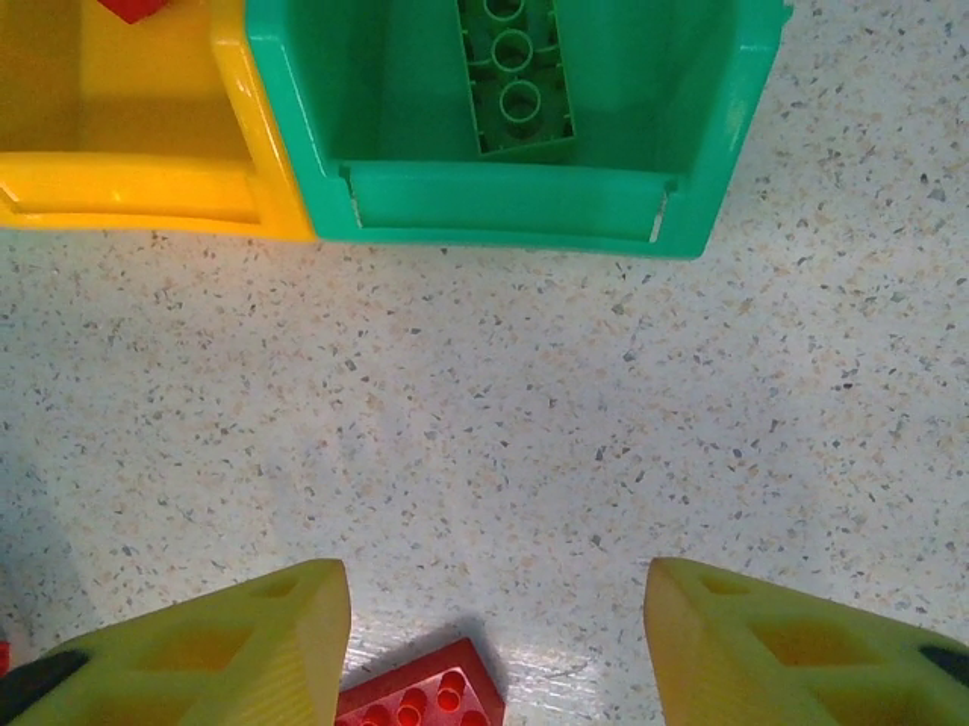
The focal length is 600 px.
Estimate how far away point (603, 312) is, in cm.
21.2
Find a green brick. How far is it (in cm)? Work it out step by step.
Location: (515, 74)
Edge pixels: (468, 78), (562, 65)
Size in pixels = √((562 − 468)² + (78 − 65)²) = 95 px
Actual size ≈ 3.2 cm
Depth = focal length × actual size / size in pixels = 600 × 3.2 / 95 = 20.2 cm
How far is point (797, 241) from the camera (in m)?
0.202
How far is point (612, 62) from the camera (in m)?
0.202
